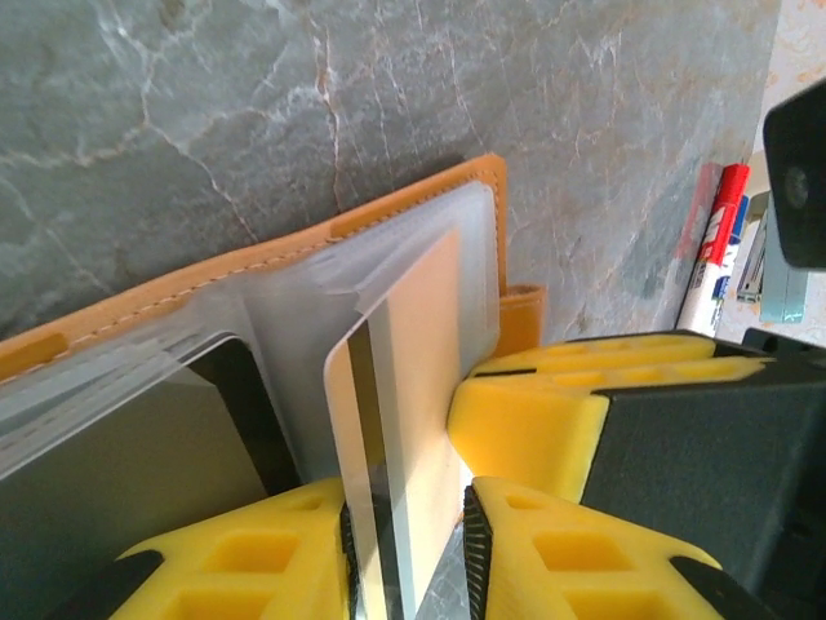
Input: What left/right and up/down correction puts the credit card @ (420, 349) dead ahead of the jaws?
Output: right 0.0 inches / up 0.9 inches
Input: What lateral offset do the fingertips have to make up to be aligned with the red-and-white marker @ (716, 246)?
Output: right 8.2 inches
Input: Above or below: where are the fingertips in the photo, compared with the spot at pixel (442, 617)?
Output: above
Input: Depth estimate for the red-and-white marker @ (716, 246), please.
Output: 13.7 inches
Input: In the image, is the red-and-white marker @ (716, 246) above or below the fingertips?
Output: above
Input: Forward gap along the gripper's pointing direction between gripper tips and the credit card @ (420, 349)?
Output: 0.6 inches
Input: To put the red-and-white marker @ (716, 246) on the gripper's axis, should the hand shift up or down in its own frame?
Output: down
